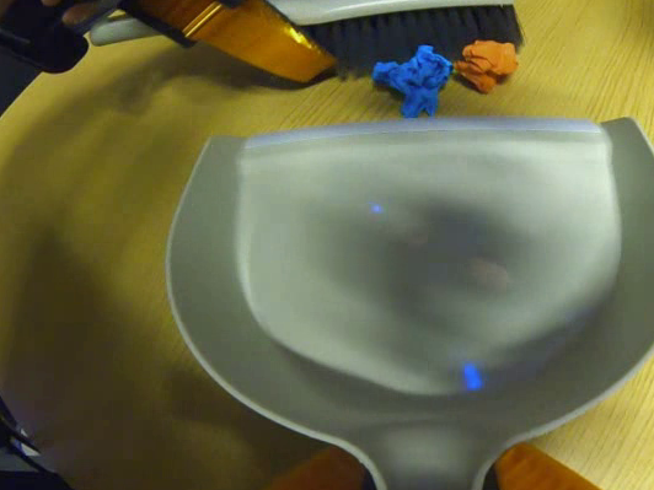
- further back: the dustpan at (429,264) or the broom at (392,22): the broom
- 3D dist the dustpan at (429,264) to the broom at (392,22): 15.4 centimeters
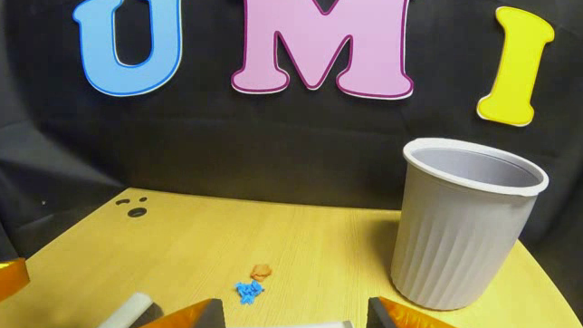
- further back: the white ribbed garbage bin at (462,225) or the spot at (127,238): the spot at (127,238)
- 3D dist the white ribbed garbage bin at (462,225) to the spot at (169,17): 65.6 centimeters
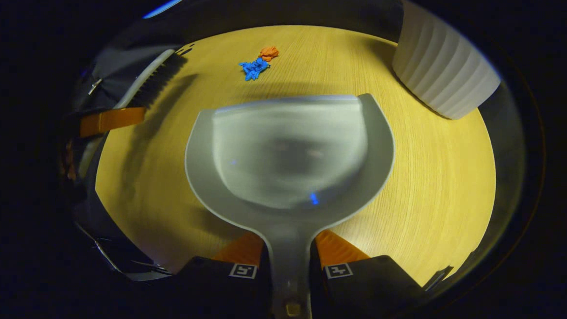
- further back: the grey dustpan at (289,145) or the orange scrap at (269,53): the orange scrap
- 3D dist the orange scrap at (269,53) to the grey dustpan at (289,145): 19.3 centimeters
